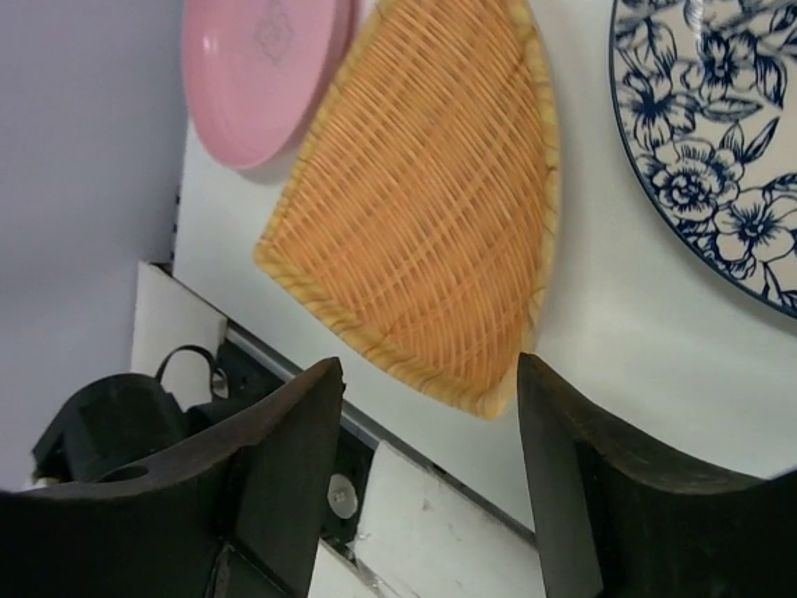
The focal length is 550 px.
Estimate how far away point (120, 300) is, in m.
0.568
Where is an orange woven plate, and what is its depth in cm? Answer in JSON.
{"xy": [410, 232], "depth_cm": 30.1}
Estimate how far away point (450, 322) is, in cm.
26.8
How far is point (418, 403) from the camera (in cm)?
31.5
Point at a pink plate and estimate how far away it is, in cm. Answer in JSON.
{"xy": [268, 23], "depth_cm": 39.9}
